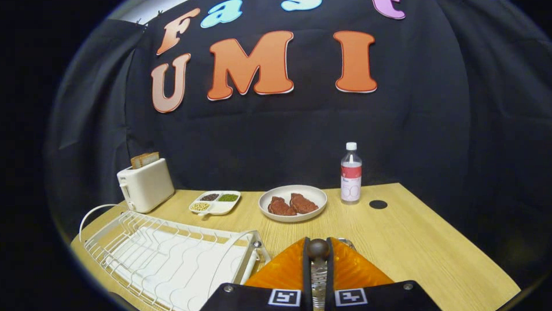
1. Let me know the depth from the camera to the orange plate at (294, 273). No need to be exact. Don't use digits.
Eighty-seven millimetres
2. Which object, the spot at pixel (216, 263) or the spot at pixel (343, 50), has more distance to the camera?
The spot at pixel (343, 50)
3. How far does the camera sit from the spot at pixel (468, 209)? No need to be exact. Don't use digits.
Four hundred fifty-nine millimetres
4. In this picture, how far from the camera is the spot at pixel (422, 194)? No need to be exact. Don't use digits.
Five hundred eighty-one millimetres
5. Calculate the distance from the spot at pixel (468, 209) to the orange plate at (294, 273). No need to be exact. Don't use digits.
Nine hundred ten millimetres
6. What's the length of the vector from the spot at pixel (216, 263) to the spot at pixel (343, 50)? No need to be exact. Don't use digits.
Seven hundred sixty-five millimetres
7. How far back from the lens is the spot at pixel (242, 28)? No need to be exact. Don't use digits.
Five hundred eighty-seven millimetres
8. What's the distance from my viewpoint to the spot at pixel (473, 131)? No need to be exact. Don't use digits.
Four hundred forty-two millimetres
